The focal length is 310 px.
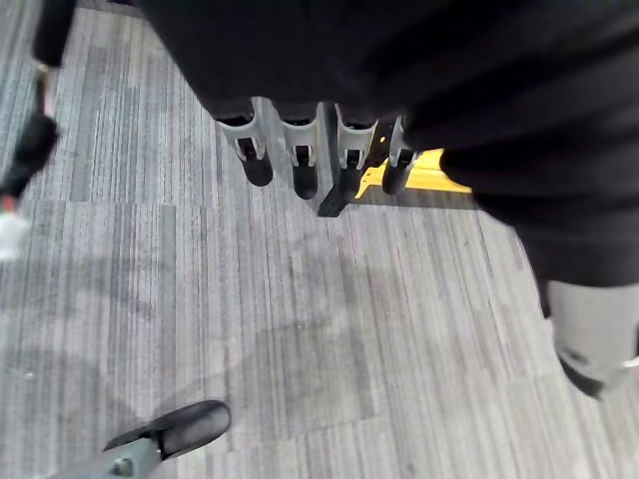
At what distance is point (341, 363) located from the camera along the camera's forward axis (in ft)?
2.063

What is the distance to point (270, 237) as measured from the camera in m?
0.649

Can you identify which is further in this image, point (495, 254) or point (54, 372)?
point (495, 254)

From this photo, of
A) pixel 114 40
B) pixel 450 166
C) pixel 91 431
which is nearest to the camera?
pixel 450 166

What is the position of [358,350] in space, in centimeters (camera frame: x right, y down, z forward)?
(6.4, 19.3, 64.9)

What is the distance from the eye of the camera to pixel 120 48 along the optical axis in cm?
65.7

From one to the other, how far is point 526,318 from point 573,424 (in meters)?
0.283

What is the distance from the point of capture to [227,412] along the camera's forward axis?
540 millimetres

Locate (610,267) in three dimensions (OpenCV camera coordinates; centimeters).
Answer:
(8.1, 0.3, 9.0)

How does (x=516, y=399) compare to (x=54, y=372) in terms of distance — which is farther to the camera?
(x=516, y=399)

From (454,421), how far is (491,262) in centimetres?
41.9

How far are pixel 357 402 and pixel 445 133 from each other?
63.7 cm

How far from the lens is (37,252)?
0.509m

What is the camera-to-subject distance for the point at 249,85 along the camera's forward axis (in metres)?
0.074

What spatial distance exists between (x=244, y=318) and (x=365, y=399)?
0.291 metres

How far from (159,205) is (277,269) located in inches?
9.98

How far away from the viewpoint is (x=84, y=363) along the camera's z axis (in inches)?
19.46

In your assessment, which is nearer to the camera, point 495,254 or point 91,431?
point 91,431

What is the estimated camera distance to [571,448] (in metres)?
0.776

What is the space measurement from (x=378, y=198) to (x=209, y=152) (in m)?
0.402

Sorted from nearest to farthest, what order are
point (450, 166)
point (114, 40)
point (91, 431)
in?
point (450, 166) < point (91, 431) < point (114, 40)

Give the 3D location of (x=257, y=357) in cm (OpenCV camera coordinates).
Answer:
(-13.1, 18.5, 57.9)

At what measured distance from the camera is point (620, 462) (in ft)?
2.725
